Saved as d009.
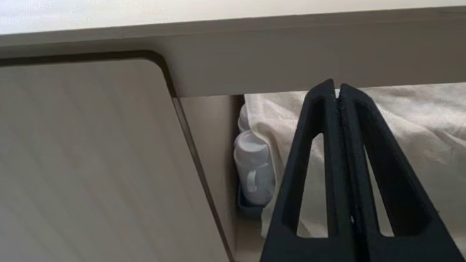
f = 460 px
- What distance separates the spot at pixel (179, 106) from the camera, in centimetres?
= 55.1
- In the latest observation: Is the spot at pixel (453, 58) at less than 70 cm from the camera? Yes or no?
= yes
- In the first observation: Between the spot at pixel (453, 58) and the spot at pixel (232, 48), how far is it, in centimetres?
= 23.4
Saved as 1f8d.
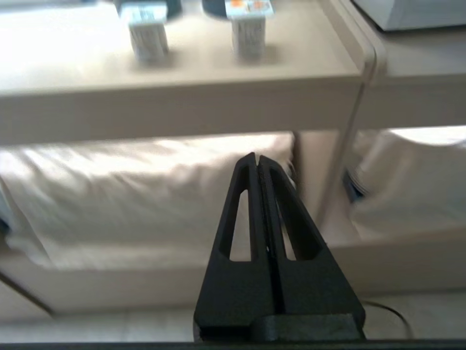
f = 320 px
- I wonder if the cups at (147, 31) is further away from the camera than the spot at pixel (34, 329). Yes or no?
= no
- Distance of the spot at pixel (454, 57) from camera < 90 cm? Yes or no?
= yes
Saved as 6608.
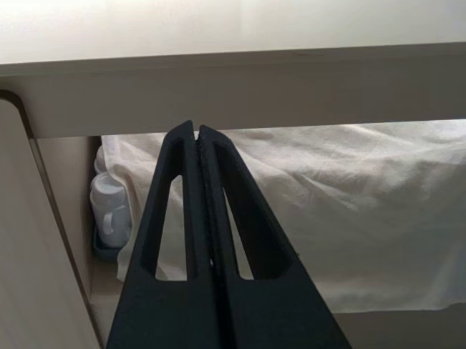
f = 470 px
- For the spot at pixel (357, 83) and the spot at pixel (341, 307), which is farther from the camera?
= spot at pixel (341, 307)
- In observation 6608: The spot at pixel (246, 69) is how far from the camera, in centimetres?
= 46.5
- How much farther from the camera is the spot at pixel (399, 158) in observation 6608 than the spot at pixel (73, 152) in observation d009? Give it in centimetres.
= 20.1
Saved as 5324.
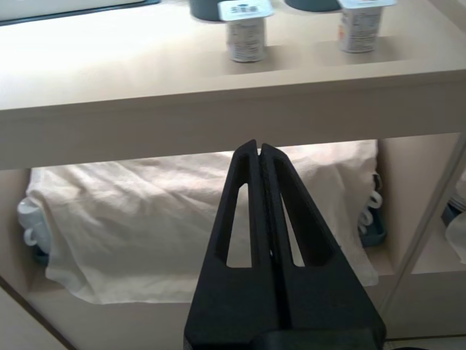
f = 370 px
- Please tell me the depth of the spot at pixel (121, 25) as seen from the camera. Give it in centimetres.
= 59.8
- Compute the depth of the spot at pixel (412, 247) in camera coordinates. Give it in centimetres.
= 73.3
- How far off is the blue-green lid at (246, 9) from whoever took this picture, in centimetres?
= 45.0
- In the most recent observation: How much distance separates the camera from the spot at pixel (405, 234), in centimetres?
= 73.6
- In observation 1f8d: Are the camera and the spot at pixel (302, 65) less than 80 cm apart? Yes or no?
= yes
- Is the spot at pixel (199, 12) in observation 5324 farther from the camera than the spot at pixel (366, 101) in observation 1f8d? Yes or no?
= yes
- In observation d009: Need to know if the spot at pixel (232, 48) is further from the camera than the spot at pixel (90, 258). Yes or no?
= no
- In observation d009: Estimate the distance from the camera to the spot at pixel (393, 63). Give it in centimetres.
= 47.0
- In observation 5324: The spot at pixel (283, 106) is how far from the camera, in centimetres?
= 45.8
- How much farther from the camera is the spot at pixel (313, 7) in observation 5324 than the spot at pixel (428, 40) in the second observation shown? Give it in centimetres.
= 9.0
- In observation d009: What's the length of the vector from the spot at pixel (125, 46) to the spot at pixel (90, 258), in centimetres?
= 46.4
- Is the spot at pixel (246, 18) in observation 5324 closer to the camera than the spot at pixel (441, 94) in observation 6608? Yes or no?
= yes
